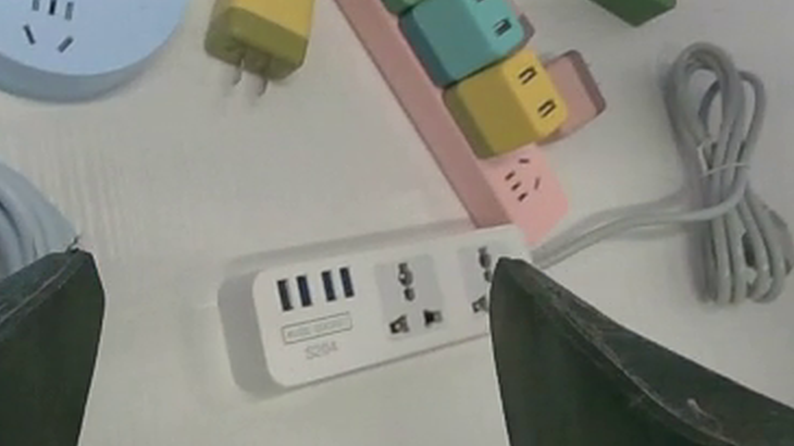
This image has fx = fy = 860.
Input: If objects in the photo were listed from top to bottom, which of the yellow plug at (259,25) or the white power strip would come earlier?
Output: The yellow plug.
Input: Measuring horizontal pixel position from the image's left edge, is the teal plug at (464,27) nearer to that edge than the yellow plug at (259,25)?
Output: No.
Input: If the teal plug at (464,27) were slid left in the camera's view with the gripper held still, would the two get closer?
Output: Yes.
